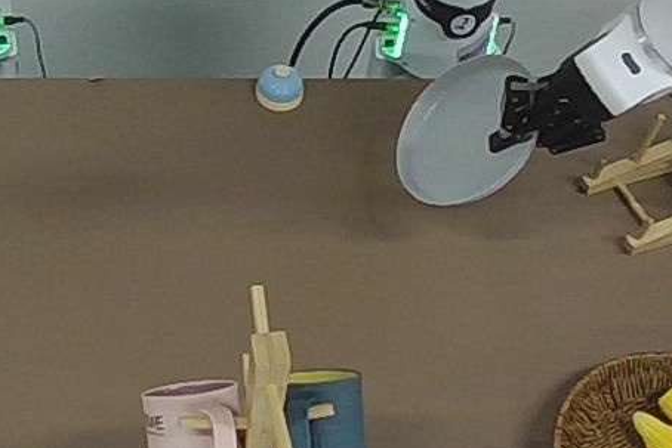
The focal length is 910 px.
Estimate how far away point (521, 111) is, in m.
0.95
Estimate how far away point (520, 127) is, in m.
0.95
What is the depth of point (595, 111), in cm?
87.0
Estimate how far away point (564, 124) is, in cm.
92.5
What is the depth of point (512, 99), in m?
0.91
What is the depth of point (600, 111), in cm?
86.9
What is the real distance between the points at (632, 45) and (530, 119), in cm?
15.3
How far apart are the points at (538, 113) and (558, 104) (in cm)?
2.3
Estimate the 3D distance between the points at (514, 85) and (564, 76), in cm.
5.0
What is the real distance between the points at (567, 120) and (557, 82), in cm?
5.7
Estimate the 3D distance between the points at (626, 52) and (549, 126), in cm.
15.7
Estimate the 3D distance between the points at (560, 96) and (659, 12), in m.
0.13
